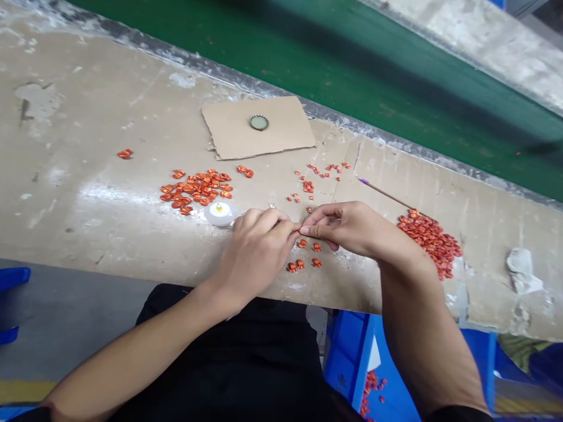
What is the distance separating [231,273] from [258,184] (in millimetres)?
170

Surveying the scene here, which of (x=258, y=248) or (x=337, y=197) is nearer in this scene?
(x=258, y=248)

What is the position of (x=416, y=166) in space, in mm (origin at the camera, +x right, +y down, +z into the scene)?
(269, -119, 391)

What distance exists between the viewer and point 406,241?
204mm

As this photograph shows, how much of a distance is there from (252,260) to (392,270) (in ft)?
0.50

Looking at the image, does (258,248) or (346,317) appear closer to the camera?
(258,248)

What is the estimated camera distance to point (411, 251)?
0.19 meters

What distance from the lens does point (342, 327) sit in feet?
1.60

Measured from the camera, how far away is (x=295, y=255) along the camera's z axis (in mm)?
281

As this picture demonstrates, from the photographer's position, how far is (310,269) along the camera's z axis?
0.28 metres

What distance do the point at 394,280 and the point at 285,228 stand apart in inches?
5.68

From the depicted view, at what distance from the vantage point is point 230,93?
0.968 ft

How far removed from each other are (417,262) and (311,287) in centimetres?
15.2

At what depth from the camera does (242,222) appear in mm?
238

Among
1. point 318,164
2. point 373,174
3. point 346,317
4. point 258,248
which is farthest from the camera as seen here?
point 346,317

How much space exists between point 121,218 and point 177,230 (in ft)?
0.23

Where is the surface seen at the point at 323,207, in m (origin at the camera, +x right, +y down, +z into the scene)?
(0.059, -0.007, 0.266)

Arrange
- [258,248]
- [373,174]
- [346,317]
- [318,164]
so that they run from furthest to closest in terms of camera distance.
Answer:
[346,317] > [373,174] > [318,164] > [258,248]

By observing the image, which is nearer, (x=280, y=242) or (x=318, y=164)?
(x=280, y=242)

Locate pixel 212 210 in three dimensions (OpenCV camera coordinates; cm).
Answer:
(-6.8, -0.1, 17.6)

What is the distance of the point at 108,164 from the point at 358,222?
1.084 ft

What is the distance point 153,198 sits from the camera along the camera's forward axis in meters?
0.23

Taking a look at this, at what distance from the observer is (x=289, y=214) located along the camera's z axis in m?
0.29
